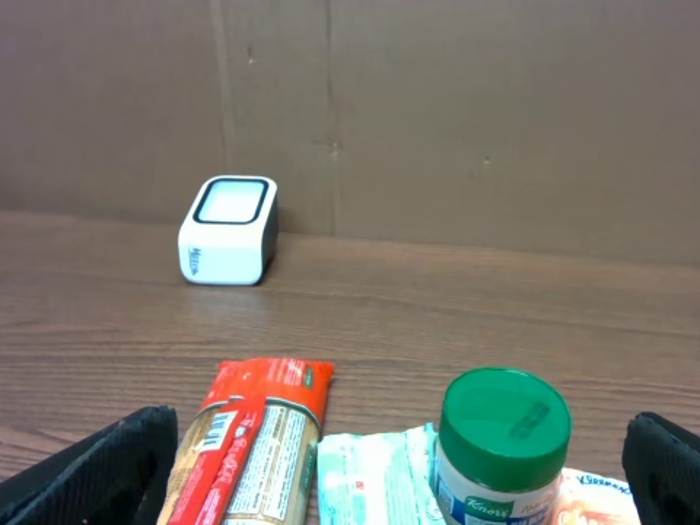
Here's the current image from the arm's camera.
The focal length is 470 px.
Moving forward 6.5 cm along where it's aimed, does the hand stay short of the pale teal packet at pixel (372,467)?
Yes.
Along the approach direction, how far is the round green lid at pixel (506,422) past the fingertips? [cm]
10.7
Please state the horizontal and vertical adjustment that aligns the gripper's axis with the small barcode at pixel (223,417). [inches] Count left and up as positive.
[4.3, -5.3]
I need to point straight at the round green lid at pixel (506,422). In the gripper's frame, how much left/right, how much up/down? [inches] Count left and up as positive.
[-2.0, -3.8]
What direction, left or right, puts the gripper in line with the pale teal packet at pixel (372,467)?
left
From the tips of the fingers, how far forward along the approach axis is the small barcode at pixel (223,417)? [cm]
15.0
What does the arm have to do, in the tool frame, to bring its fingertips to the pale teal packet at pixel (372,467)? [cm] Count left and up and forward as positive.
[1.7, -15.4, 13.0]
